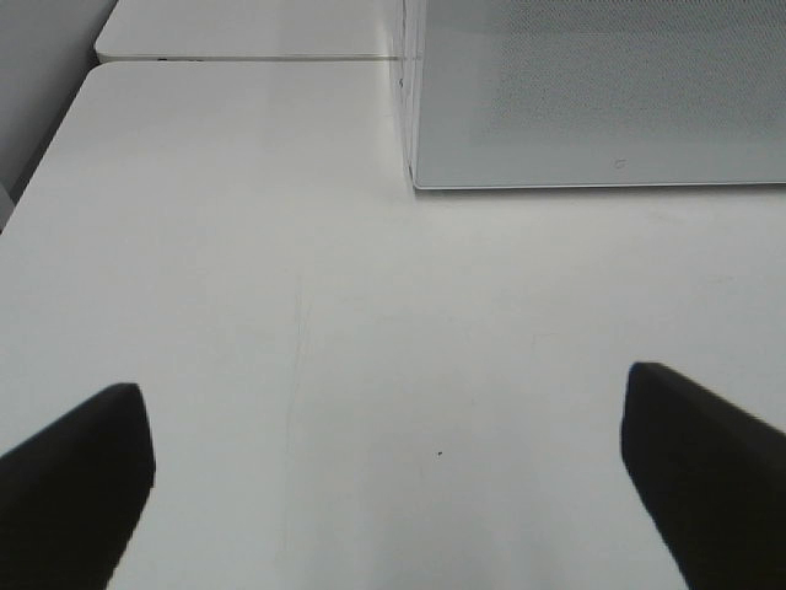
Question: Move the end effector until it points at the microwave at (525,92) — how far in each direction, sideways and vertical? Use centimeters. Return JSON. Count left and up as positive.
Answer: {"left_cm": -10.7, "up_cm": 3.3}

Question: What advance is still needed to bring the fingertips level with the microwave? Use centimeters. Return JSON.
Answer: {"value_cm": 37.4}

